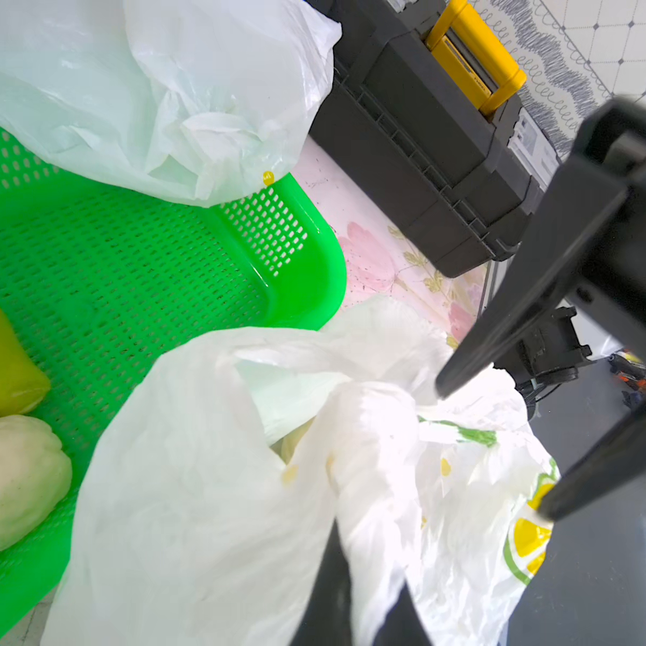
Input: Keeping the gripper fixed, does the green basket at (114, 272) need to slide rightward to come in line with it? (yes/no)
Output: yes
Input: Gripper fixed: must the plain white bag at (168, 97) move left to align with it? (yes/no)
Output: no
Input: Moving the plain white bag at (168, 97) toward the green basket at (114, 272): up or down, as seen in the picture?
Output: down
